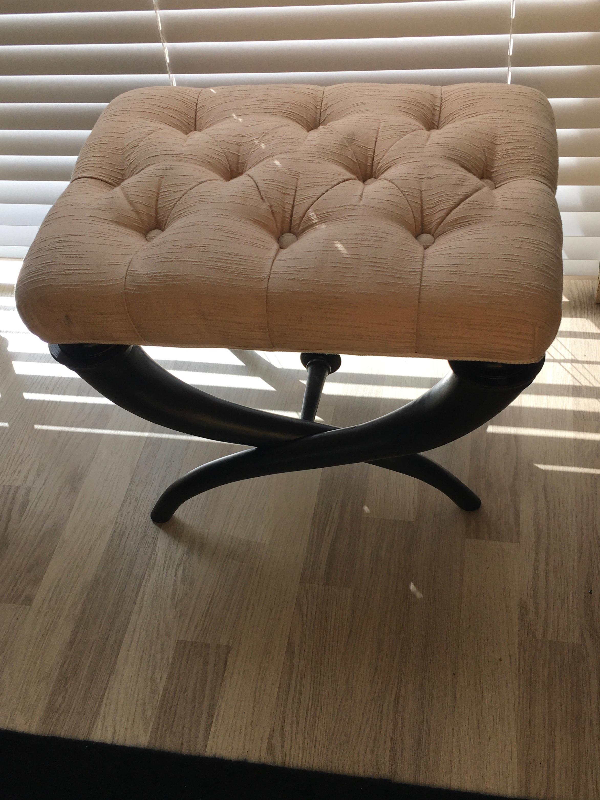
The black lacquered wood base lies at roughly 46.1 in from the camera.
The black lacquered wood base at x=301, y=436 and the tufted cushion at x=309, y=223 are 9.7 in apart.
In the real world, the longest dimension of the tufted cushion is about 18.2 in.
